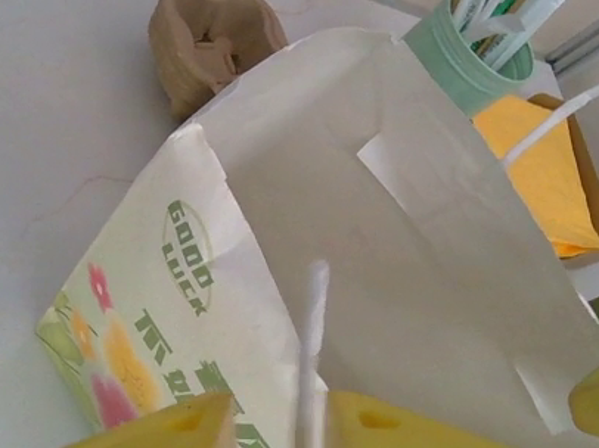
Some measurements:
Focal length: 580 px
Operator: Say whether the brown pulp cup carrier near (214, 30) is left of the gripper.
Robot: yes
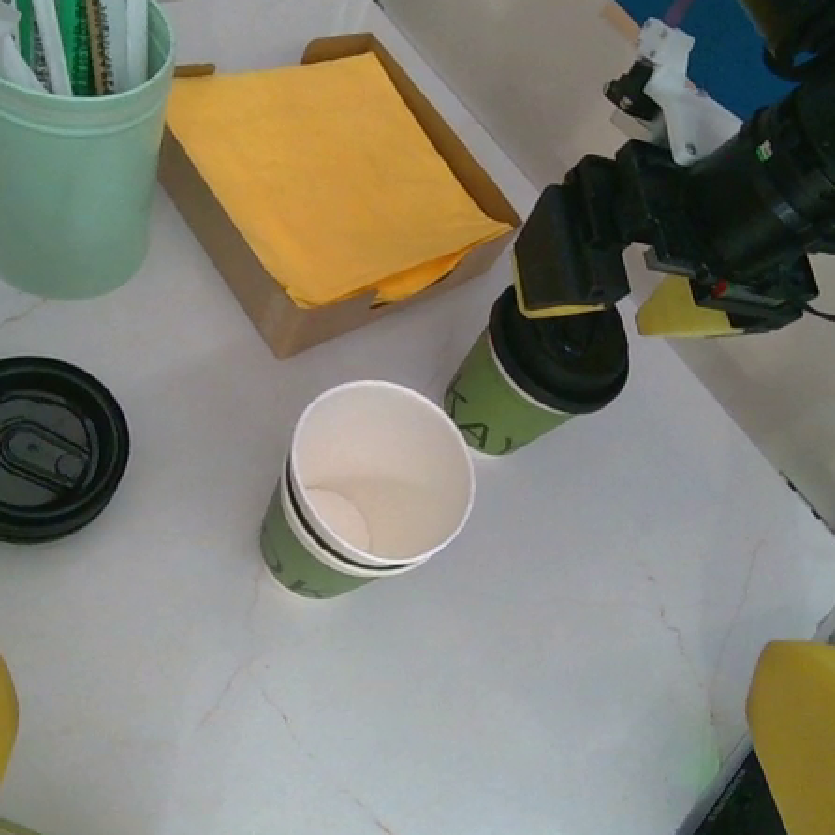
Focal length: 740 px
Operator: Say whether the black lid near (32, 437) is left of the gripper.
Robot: yes
